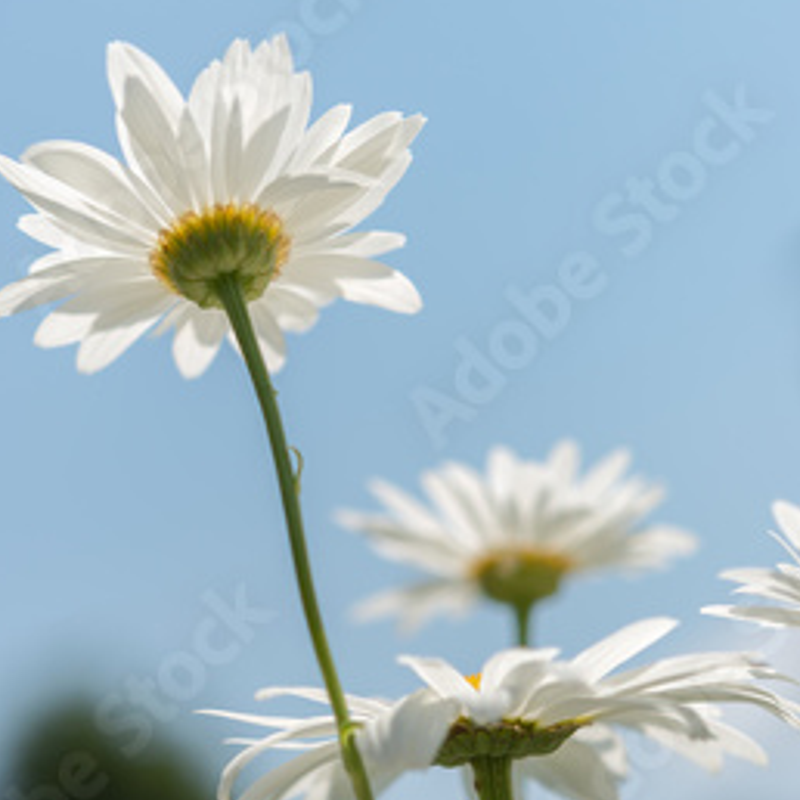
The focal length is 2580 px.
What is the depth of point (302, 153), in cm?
40.6
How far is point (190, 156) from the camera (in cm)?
40.3
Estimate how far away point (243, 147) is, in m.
0.400
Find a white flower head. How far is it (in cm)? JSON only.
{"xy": [516, 727], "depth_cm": 37.5}
